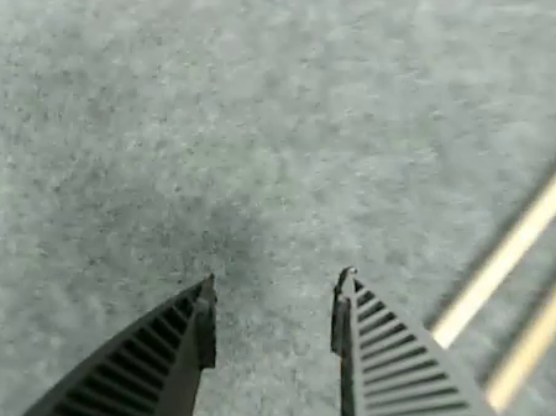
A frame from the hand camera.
Query: Depth reading at the spot at (169, 233) (millimeters)? No need to be exact.
Result: 183
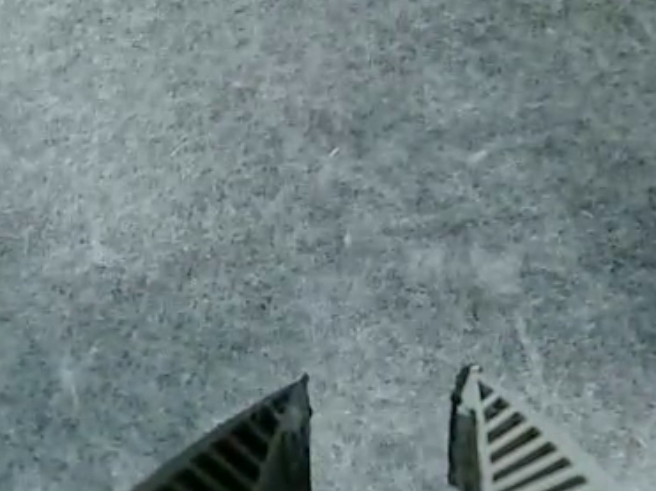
Query: Depth reading at the spot at (255, 172) (millimeters)? No need to be exact.
Result: 217
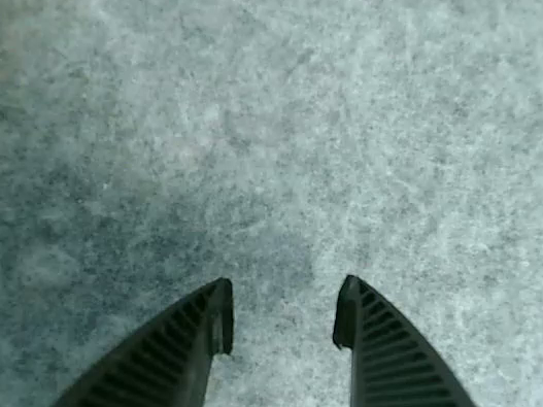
Query: Depth reading at the spot at (109, 23) (millimeters)? No need to be exact.
Result: 138
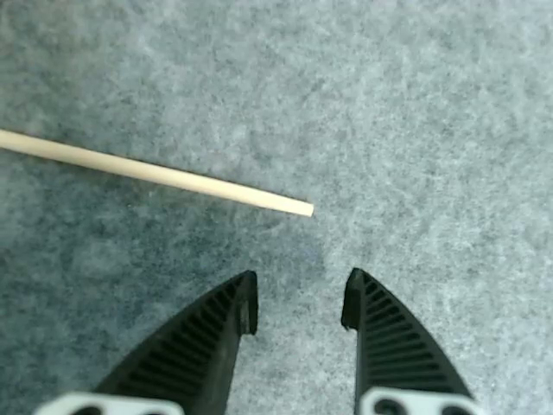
Query: Depth reading at the spot at (15, 106) (millimeters)? No need to be exact.
Result: 130
